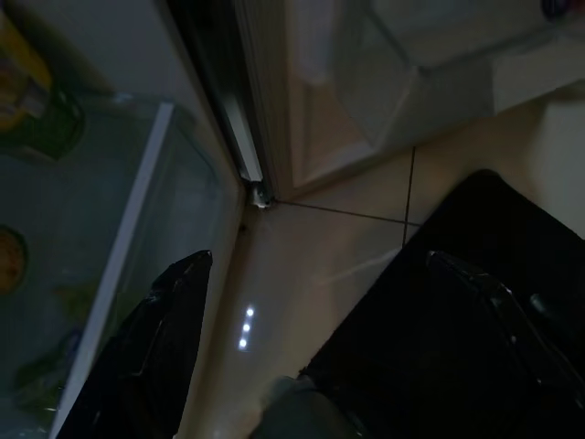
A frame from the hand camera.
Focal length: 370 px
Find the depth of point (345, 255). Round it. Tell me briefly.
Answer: Point (345, 255) lies at roughly 0.60 metres from the camera.
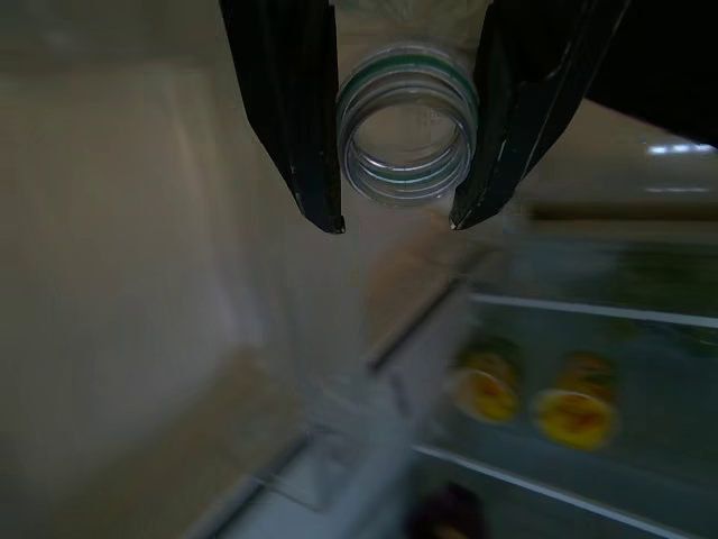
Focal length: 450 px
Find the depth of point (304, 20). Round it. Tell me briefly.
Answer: Point (304, 20) lies at roughly 0.07 metres from the camera.
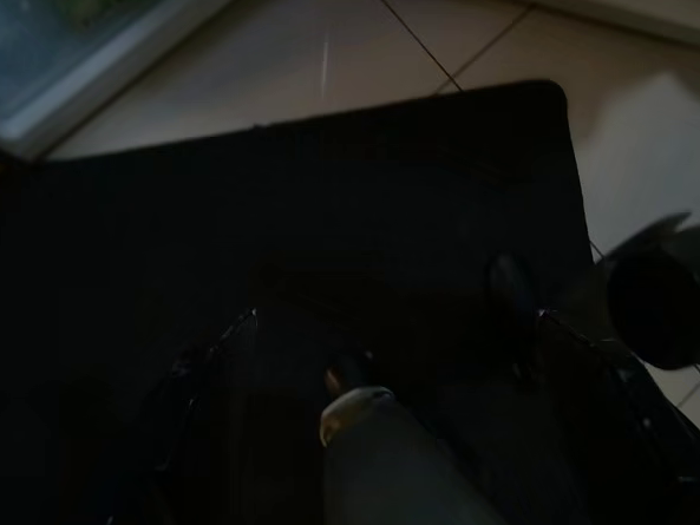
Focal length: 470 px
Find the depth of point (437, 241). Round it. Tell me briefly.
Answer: Point (437, 241) lies at roughly 0.67 metres from the camera.
